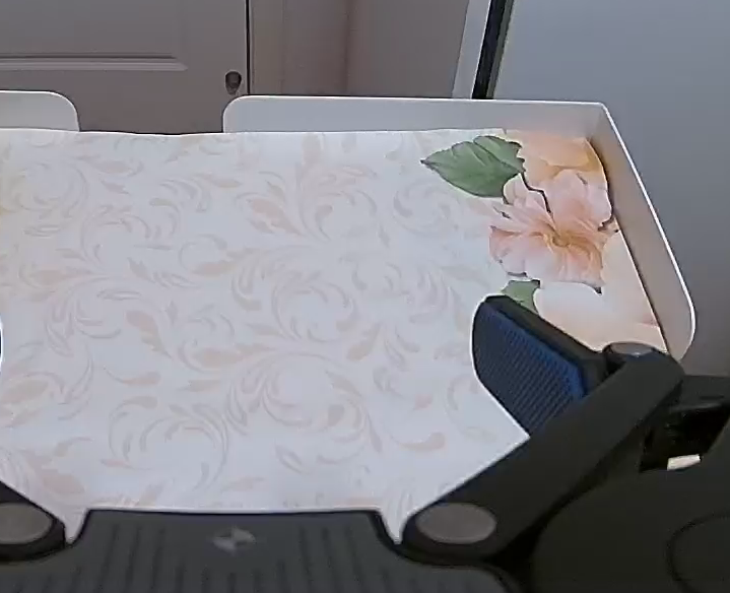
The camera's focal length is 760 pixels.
The surface at (458, 452) is at a depth of 0.38 m.
Comparing how far the surface at (703, 14) and the white rimmed table located at (641, 202) are from the camera, the nearer is the white rimmed table located at (641, 202).
The picture puts the floral cloth located at (250, 273) at a depth of 0.44 m.
